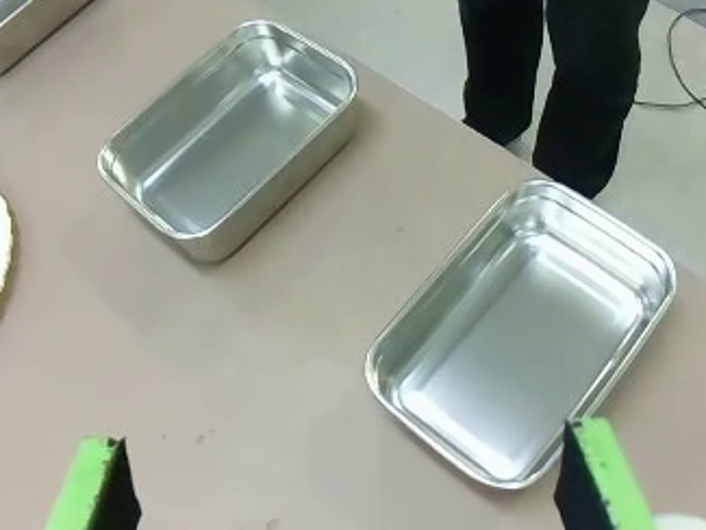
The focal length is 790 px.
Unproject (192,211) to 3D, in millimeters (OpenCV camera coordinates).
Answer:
(-124, -41, 597)

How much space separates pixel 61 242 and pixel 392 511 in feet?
1.098

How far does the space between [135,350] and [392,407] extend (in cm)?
19.5

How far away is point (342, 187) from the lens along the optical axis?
0.588m

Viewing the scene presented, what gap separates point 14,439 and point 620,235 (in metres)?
0.444

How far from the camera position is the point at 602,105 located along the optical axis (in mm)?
1209

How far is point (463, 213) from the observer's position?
0.564 metres

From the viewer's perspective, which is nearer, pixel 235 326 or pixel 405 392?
pixel 405 392

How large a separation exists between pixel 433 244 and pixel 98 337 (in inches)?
9.97

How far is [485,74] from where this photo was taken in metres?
1.395

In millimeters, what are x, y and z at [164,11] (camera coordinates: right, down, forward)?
(-179, -241, 705)

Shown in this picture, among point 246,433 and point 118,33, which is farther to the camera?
point 118,33

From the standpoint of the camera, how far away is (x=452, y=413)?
0.501 meters

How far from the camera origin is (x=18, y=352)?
21.98 inches

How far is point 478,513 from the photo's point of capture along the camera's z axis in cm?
46.6

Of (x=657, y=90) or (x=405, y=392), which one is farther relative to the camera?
(x=657, y=90)

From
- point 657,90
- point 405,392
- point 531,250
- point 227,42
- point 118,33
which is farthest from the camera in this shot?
point 657,90

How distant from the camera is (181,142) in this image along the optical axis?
621mm

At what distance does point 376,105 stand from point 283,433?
0.270 m

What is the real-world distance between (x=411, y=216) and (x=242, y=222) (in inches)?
4.84

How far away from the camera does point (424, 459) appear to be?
48.7cm

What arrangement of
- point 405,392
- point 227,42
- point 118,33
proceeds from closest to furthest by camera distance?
point 405,392 → point 227,42 → point 118,33

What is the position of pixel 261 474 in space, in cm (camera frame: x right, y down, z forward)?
(-5.8, 13.7, 49.5)
